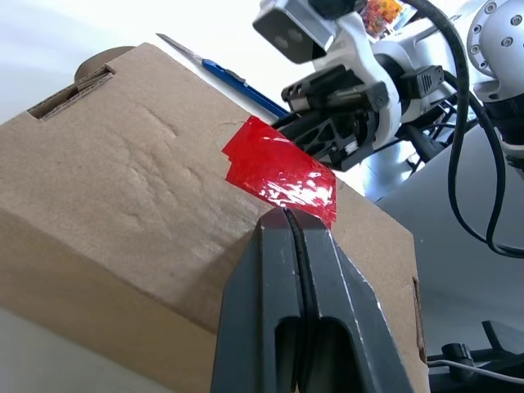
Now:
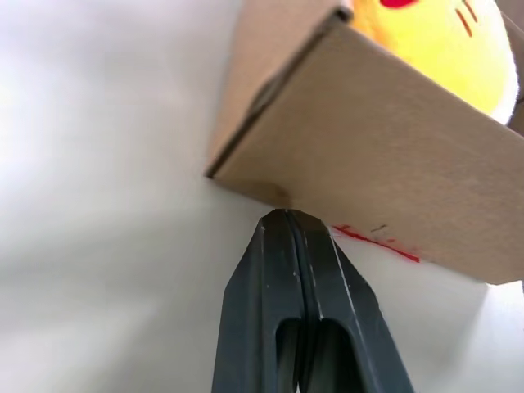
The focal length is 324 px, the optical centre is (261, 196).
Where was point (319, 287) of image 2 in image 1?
on the gripper
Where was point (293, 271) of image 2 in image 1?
on the gripper
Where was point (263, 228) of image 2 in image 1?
on the gripper
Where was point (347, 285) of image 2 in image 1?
on the gripper
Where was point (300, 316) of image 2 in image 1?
on the gripper
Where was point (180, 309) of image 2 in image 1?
out of view
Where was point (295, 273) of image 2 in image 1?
on the gripper
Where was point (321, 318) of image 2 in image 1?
on the gripper
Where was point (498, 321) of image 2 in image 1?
out of view
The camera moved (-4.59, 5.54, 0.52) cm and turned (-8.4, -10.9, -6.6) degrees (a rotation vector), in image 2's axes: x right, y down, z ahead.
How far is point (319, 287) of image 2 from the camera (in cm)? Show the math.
In image 1: it moves with the camera, so can't triangulate
Estimated depth ≈ 6.1 cm
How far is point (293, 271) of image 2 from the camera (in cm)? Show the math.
In image 1: it moves with the camera, so can't triangulate
Estimated depth ≈ 6.3 cm
